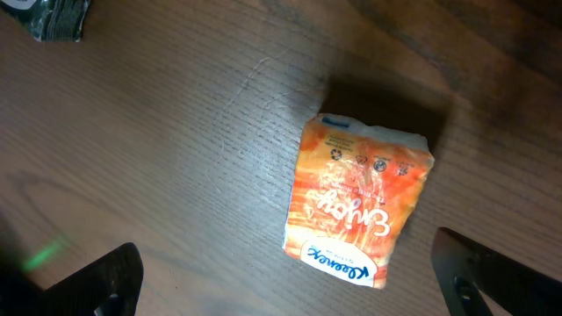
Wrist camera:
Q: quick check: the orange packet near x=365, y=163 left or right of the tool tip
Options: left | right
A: right
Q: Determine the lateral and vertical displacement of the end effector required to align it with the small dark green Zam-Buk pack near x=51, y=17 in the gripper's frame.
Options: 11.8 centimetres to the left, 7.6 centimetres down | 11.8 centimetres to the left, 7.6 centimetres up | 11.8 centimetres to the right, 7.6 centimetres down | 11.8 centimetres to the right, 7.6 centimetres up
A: 11.8 centimetres to the left, 7.6 centimetres up
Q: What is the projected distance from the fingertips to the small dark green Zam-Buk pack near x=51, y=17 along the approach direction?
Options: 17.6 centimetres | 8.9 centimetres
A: 8.9 centimetres
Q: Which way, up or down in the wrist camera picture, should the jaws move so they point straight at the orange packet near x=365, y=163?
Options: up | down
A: up
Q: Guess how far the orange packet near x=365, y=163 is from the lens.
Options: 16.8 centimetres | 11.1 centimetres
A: 11.1 centimetres
